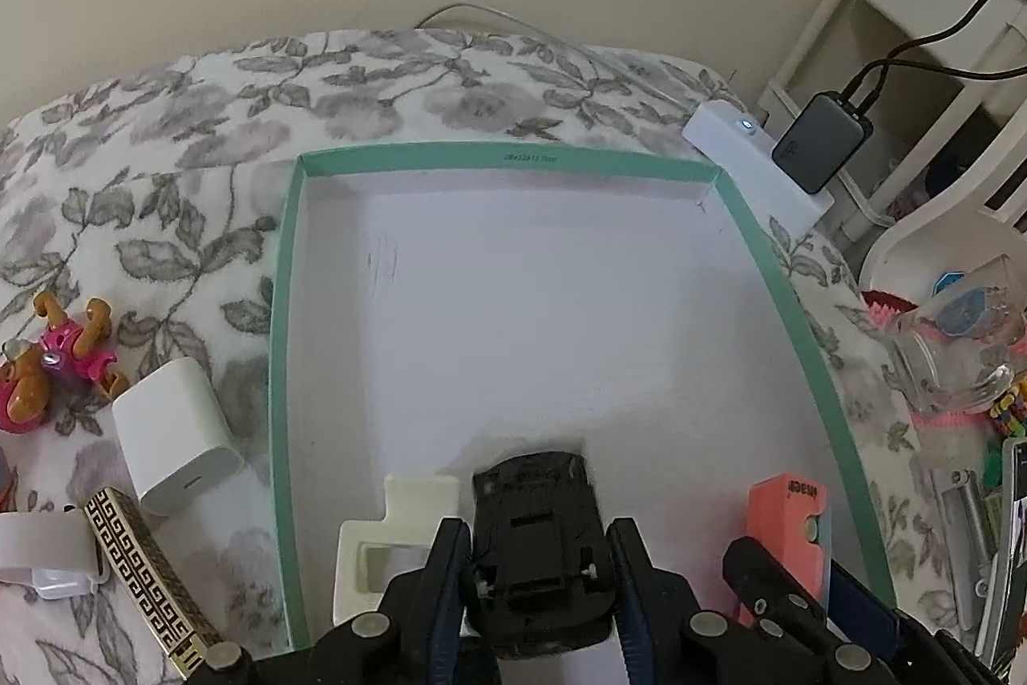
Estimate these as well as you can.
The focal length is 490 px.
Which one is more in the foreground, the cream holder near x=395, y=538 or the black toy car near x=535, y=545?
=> The black toy car
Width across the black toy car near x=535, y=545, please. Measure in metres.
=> 0.031m
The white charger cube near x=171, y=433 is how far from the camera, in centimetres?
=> 13.6cm
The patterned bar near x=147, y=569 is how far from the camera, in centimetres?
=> 12.2cm
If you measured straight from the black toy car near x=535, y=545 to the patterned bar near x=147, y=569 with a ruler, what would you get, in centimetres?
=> 13.4cm
